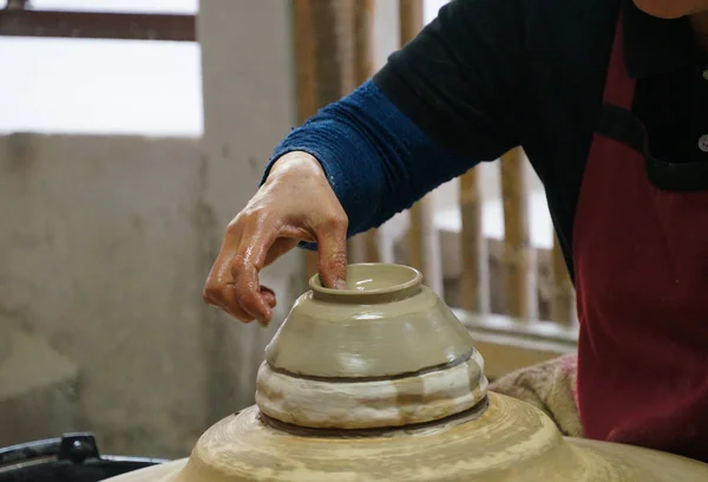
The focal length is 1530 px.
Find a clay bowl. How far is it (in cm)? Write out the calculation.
Position in the image: (369, 356)
Endpoints: (259, 370), (473, 344)
Size in pixels = sqrt((473 - 259)**2 + (370 - 344)**2) = 216 px
Real size ~ 13.0 cm
Depth = focal length * real size / size in pixels = 1530 * 13.0 / 216 = 92.1 cm
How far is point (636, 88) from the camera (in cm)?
114.5
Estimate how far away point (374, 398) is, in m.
0.900
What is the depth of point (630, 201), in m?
1.145
